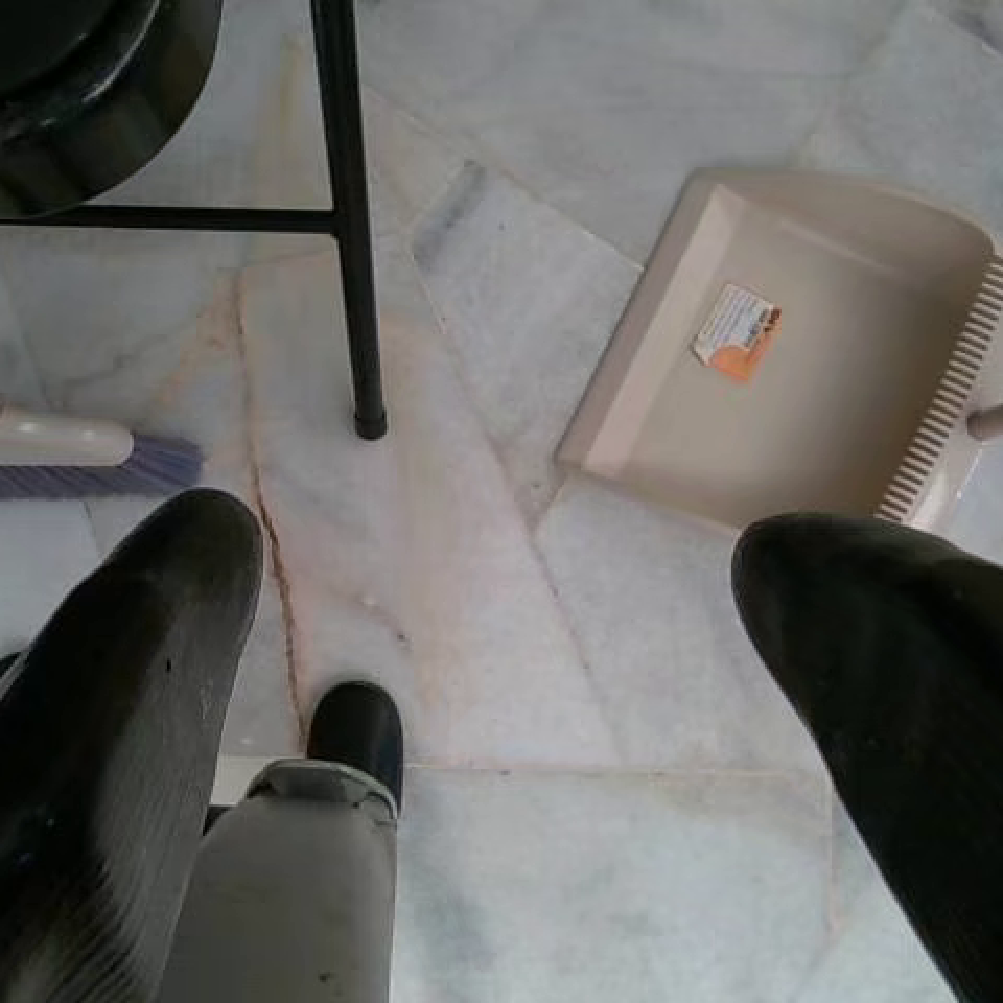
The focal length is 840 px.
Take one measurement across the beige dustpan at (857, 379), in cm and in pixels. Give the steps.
Actual size ≈ 25.9 cm
Opposite edges: (634, 290), (999, 436)
Size in the image = √((999 - 634)² + (436 - 290)²) = 393 px
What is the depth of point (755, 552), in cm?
9.8
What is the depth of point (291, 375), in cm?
67.4
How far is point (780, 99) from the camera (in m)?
0.660
